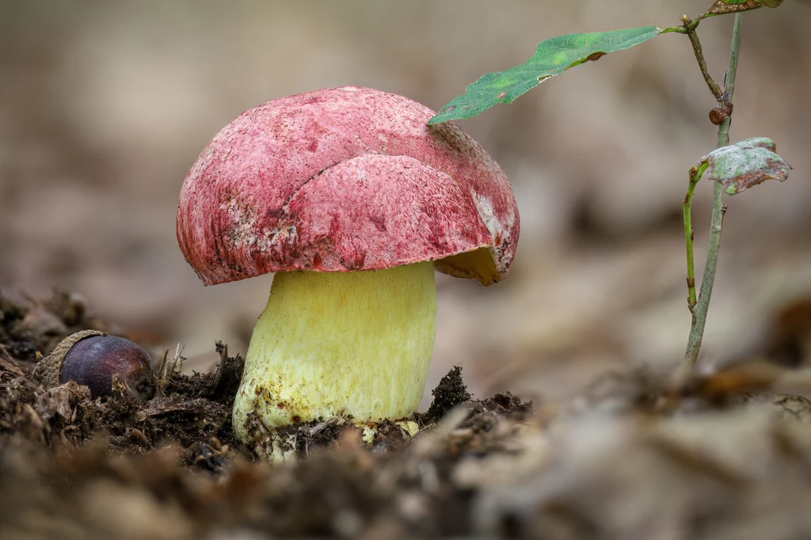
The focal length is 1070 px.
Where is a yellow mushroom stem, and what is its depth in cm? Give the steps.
Pixel: (337, 349)
Edges: (234, 409), (435, 294)
Apparent size = sqrt((435 - 234)^2 + (409 - 294)^2) = 232 px
True size: about 5.1 cm
Distance = focal length * true size / apparent size = 1070 * 5.1 / 232 = 23.5 cm
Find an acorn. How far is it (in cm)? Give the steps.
Pixel: (99, 365)
Edges: (41, 359), (154, 372)
Apparent size = sqrt((154 - 41)^2 + (372 - 359)^2) = 114 px
True size: about 2.7 cm
Distance = focal length * true size / apparent size = 1070 * 2.7 / 114 = 25.3 cm
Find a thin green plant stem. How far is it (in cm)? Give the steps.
Pixel: (716, 214)
Edges: (694, 363), (740, 13)
Apparent size = sqrt((740 - 694)^2 + (363 - 13)^2) = 353 px
True size: about 7.2 cm
Distance = focal length * true size / apparent size = 1070 * 7.2 / 353 = 21.8 cm
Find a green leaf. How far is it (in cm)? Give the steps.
Pixel: (540, 70)
Edges: (428, 122), (655, 26)
Apparent size = sqrt((655 - 428)^2 + (122 - 26)^2) = 246 px
True size: about 5.0 cm
Distance = focal length * true size / apparent size = 1070 * 5.0 / 246 = 21.7 cm
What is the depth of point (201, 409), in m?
0.24
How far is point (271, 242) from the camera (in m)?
0.21
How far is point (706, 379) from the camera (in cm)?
17.5
